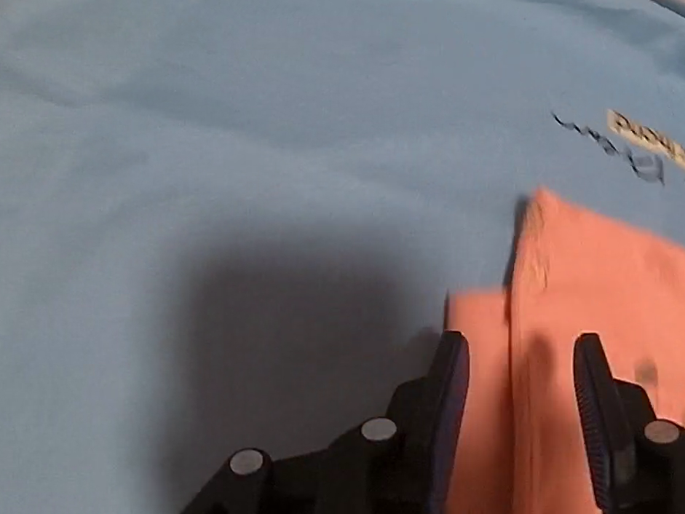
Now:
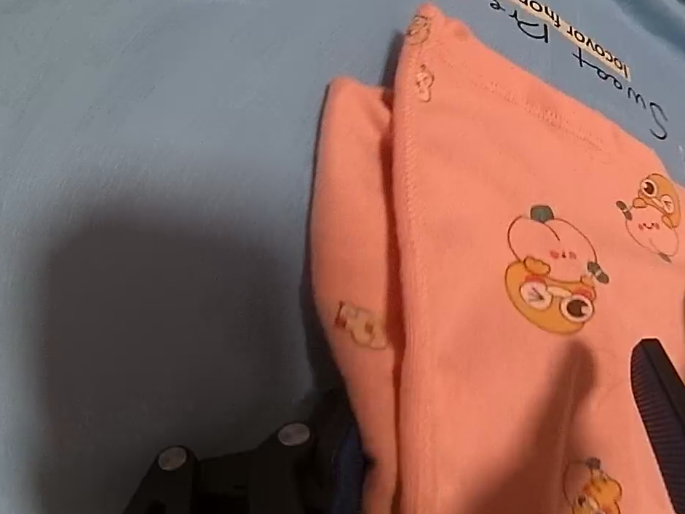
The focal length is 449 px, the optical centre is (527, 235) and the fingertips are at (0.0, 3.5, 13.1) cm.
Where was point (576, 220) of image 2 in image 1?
[682, 379]
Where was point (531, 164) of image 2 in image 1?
[641, 329]
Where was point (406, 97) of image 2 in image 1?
[523, 292]
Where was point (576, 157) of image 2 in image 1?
out of view
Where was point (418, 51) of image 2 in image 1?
[534, 242]
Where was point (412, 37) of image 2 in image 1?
[528, 228]
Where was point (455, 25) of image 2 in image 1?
[569, 207]
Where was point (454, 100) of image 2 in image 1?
[569, 282]
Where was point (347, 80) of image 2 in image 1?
[466, 292]
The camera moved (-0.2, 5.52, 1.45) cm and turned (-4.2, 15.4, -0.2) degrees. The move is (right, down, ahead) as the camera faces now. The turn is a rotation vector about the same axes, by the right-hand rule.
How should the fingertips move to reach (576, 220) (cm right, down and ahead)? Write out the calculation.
Match in image 1: (682, 379)
Lens distortion: too large to triangulate
Depth by eye ≈ 16.2 cm
Right of the camera = (x - centre x) × depth / focal length = (576 - 527) × 16.2 / 449 = 1.8 cm
Down from the camera = (y - centre y) × depth / focal length = (220 - 235) × 16.2 / 449 = -0.5 cm
Offset = (right, down, depth) - fingertips = (1.8, -0.5, 16.2) - (0.0, 3.5, 13.1) = (1.8, -4.0, 3.1) cm
Between the fingers? no
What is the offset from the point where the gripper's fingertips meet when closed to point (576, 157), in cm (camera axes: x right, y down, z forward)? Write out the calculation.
Match in image 1: out of view, so can't triangulate
Depth by eye ≈ 17.7 cm
Right of the camera = (x - centre x) × depth / focal length = (576 - 527) × 17.7 / 449 = 1.9 cm
Down from the camera = (y - centre y) × depth / focal length = (157 - 235) × 17.7 / 449 = -3.1 cm
Offset = (right, down, depth) - fingertips = (1.9, -3.1, 17.7) - (0.0, 3.5, 13.1) = (1.9, -6.6, 4.6) cm
Between the fingers? no
